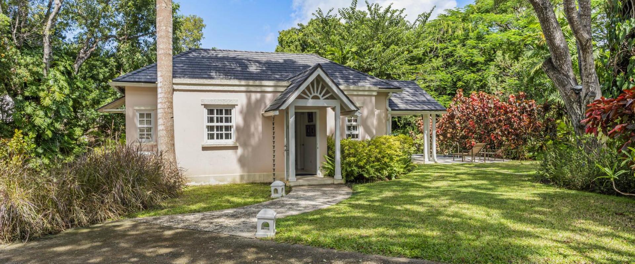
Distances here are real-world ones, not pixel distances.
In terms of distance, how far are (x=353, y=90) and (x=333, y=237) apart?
932 centimetres

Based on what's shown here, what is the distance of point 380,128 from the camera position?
15.3m

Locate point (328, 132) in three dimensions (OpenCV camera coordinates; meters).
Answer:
(0.42, 0.03, 13.85)

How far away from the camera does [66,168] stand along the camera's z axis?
7539mm

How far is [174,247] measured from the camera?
216 inches

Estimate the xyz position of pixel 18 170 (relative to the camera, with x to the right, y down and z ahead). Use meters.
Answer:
(-5.57, 0.72, 6.86)

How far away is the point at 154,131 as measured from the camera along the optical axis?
12781 mm

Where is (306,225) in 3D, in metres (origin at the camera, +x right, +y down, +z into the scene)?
(-0.19, 1.64, 6.43)

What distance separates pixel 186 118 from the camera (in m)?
12.6

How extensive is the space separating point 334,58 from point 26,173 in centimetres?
2072

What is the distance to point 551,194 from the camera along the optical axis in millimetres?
8734

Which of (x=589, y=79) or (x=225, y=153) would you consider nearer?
(x=589, y=79)

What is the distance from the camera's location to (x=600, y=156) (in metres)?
9.02

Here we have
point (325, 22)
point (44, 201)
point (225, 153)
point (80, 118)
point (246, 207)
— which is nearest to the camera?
point (44, 201)

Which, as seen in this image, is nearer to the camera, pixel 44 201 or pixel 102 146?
pixel 44 201

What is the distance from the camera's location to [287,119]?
41.0 ft

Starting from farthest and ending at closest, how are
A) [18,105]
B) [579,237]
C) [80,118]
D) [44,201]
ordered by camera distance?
[80,118]
[18,105]
[44,201]
[579,237]

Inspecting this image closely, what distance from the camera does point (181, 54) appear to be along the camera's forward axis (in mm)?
14648

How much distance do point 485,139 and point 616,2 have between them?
35.9ft

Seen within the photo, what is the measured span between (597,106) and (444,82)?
2481cm

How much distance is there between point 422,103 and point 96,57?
64.7 feet

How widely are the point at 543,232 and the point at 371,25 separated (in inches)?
938

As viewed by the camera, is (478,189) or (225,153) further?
(225,153)
